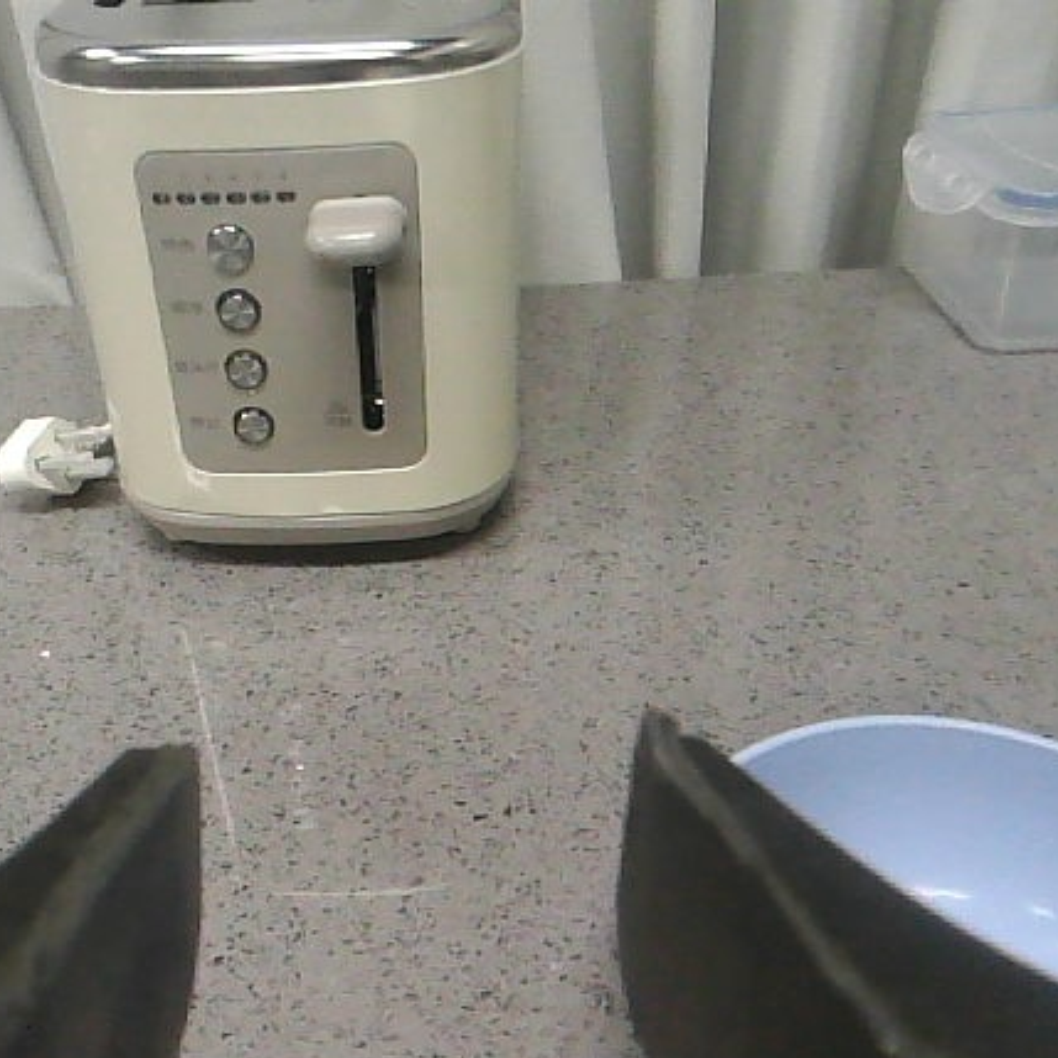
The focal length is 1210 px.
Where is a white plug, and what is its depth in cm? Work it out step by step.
Location: (50, 452)
Opposite edges: (44, 417), (63, 496)
Span in the image = sqrt((63 - 44)**2 + (496 - 417)**2) = 81 px
True span ~ 3.2 cm
Distance = focal length * true span / span in the image = 1210 * 3.2 / 81 = 47.8 cm
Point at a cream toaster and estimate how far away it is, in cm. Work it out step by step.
Location: (277, 270)
Opposite edges: (72, 269), (516, 275)
Span in the image = sqrt((516 - 72)**2 + (275 - 269)**2) = 444 px
True span ~ 14.2 cm
Distance = focal length * true span / span in the image = 1210 * 14.2 / 444 = 38.7 cm
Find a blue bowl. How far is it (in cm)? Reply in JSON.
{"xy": [997, 837], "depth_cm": 28.5}
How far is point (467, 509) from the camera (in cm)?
43.1
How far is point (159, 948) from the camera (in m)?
0.100
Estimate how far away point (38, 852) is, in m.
0.091
